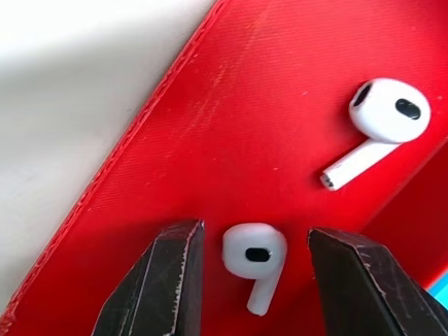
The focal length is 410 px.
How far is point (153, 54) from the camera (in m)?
0.091
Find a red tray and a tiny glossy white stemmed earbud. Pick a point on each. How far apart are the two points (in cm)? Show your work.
Red tray: at (230, 143), depth: about 9.9 cm
Tiny glossy white stemmed earbud: at (252, 246), depth: about 10.4 cm
Offset in the image plane: about 2.6 cm
Depth offset = 10.4 - 9.9 = 0.5 cm
Distance = sqrt(offset in the image plane^2 + depth offset^2) = sqrt(2.6^2 + 0.5^2) = 2.6 cm
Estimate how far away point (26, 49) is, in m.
0.087
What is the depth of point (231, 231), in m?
0.105
